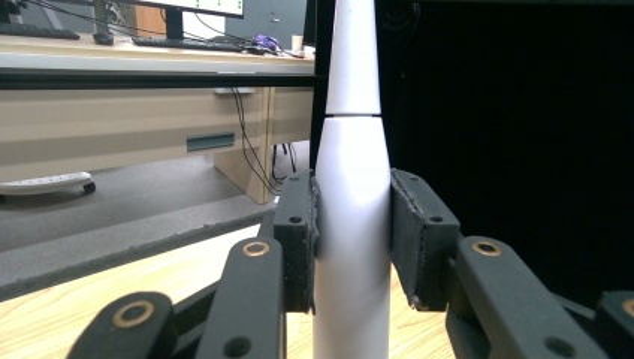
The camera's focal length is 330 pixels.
Taking depth into account, point (148, 62) and point (217, 32) are 0.88 m apart.
The distance from the camera to the upright white electric toothbrush at (353, 225) is 0.09 m.
The segment joining point (172, 196) and the upright white electric toothbrush at (353, 225) has a length of 1.72 m.
Seen from the camera, point (217, 32) lies at a depth of 1.78 m.
From the lens, point (298, 96) is about 1.55 m away.
The estimated depth of point (172, 196) from the camera is 1.64 m.
The camera is separated from point (148, 62) by 1.02 m.
